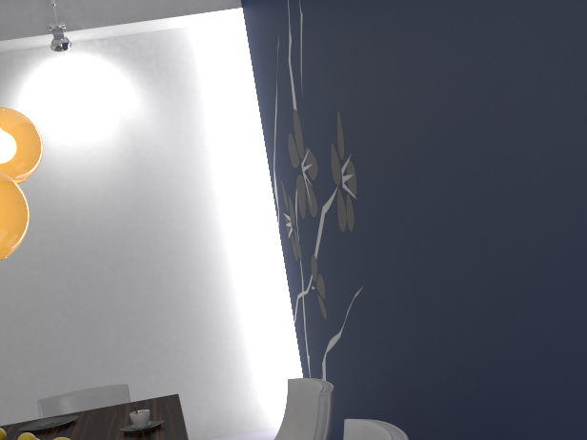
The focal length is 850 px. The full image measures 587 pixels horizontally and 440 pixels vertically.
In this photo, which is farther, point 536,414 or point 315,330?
point 315,330

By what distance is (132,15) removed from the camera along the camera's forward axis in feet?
20.5

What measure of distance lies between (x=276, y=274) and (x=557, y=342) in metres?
4.51

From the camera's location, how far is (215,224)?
658 centimetres

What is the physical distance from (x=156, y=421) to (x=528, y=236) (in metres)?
1.77

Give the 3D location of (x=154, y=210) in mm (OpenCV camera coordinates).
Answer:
(-1073, -70, 6502)

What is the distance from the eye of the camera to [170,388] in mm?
6452

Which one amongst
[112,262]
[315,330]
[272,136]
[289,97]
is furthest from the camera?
[112,262]

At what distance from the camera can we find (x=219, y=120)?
21.7 ft

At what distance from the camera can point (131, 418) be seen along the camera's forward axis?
3.30 metres

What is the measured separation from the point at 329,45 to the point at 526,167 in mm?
1970

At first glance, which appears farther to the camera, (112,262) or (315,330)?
(112,262)

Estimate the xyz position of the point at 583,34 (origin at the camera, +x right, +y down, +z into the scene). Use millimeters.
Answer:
(620, -395, 1891)

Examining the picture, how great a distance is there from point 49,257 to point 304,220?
222 centimetres

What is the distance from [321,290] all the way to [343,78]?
1.63 metres

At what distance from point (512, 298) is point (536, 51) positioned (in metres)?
0.71

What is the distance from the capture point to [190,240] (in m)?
6.54

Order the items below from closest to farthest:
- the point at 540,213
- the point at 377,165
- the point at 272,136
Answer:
the point at 540,213, the point at 377,165, the point at 272,136

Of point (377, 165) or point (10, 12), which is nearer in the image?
point (377, 165)

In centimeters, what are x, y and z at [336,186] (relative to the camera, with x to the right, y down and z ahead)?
(22, -17, 432)

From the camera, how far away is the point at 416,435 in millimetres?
3587

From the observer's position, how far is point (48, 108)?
21.0 ft

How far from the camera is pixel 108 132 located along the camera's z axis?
6.48 m
